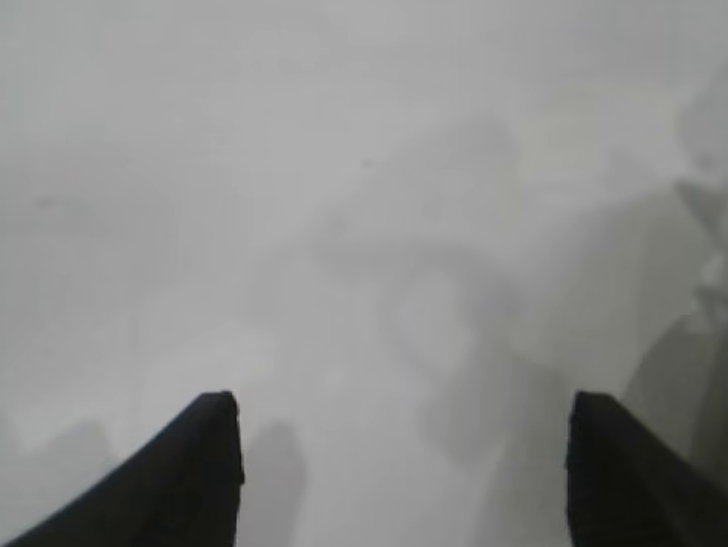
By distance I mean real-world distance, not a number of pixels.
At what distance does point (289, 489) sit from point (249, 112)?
0.132 meters

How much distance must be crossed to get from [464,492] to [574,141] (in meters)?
0.165

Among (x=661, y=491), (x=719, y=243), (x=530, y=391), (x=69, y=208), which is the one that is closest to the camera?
(x=661, y=491)

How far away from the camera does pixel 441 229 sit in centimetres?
30.3

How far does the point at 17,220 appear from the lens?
24.2 cm

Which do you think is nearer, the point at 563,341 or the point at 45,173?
the point at 45,173

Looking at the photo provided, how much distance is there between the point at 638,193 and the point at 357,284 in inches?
5.92

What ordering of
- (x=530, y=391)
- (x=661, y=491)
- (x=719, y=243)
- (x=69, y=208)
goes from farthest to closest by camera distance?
(x=719, y=243)
(x=530, y=391)
(x=69, y=208)
(x=661, y=491)

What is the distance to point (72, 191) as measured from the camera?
25.1 cm

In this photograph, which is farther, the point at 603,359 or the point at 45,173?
the point at 603,359

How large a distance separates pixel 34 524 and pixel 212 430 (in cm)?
13.8

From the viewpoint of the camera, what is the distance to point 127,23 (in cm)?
27.8

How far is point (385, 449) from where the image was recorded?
264 millimetres

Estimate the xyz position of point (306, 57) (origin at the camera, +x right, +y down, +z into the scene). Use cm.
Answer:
(-2.2, -8.3, 30.4)

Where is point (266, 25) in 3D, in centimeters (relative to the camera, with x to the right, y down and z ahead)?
(-3.7, -9.4, 30.1)

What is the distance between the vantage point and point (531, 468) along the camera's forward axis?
284 mm

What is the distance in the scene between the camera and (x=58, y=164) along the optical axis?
9.92 inches

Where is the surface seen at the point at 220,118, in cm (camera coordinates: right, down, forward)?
(-5.0, -5.4, 28.0)

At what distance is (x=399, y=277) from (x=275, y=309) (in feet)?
0.162

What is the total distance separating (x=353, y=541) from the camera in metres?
0.249

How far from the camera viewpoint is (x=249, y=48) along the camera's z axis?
0.295 metres

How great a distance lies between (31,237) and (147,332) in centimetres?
4.4
